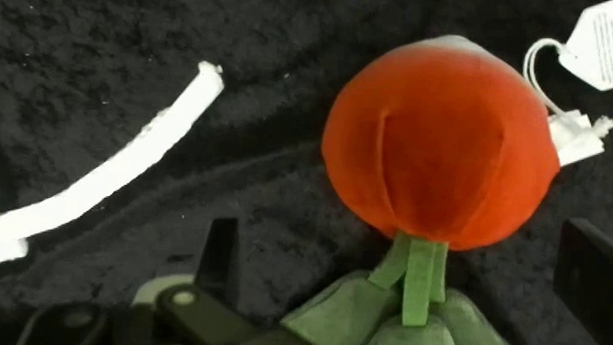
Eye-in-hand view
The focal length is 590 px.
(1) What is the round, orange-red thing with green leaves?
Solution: A plush vegetable toy, like a radish
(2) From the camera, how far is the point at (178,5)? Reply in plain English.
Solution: Along the camera's viewing axis, the point at (178,5) is 244 millimetres out.
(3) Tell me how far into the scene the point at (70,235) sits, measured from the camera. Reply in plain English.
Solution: Measured from the camera, the point at (70,235) is 279 millimetres away.
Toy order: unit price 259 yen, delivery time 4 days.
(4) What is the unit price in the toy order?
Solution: 259 yen
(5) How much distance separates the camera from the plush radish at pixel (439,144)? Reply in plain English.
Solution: The plush radish at pixel (439,144) lies at roughly 192 millimetres from the camera.
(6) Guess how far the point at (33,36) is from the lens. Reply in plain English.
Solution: In camera coordinates, the point at (33,36) has a depth of 251 millimetres.
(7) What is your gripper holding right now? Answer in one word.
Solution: Nothing
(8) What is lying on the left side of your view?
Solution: It is a long, thin white strip.
